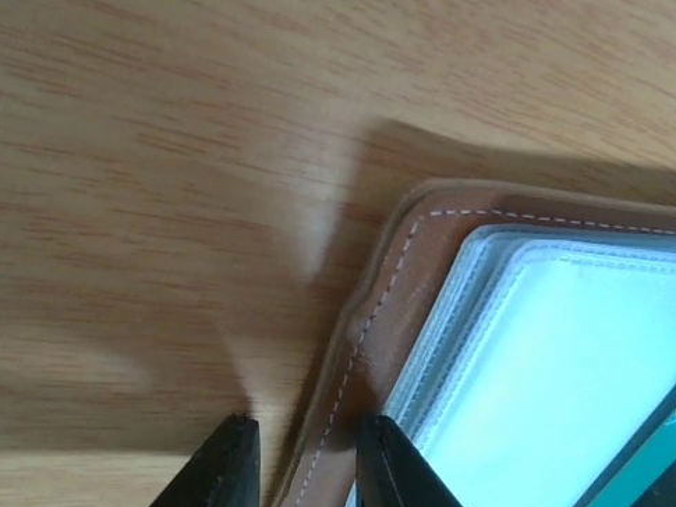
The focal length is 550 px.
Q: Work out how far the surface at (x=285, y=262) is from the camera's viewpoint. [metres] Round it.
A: Approximately 0.08 metres.
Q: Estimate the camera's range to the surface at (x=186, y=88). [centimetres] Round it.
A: Around 6 centimetres.
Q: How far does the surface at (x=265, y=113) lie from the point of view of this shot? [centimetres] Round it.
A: 7 centimetres, roughly.
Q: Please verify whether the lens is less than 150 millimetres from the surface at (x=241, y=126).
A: Yes
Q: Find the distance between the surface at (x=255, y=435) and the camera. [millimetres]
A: It's about 89 millimetres away.
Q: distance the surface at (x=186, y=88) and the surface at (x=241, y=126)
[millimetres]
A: They're about 8 millimetres apart.
